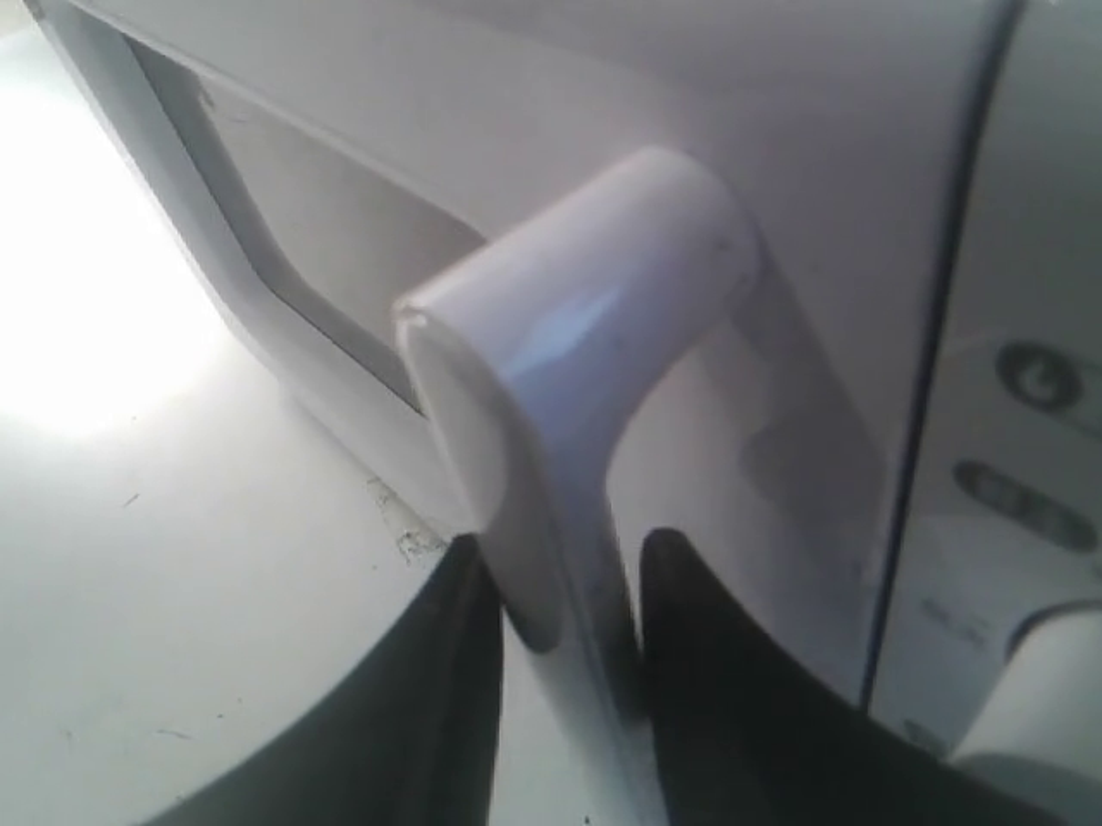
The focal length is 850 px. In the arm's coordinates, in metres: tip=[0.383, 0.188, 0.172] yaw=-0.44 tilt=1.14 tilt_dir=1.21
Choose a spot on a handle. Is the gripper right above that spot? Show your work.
Handle: at (569, 345)
Spot straight below the gripper: (559, 619)
Offset right in the image ≈ 0.009 m
Offset up in the image ≈ 0.001 m
Image right, in the arm's axes = (cos(yaw), sin(yaw)) = (cos(-0.44), sin(-0.44)) = (0.905, -0.426)
Image up, in the arm's axes = (-sin(yaw), cos(yaw)) = (0.426, 0.905)
Move = offset right × image right + offset up × image up = 0.009 × (0.905, -0.426) + 0.001 × (0.426, 0.905) = (0.009, -0.003) m
Goal = tip + move = (0.383, 0.188) + (0.009, -0.003) = (0.392, 0.185) m
Distance to move = √(0.009² + (-0.003)²) = 0.009 m
Lined up (within 0.02 m)? 0.009 < 0.02, so yes
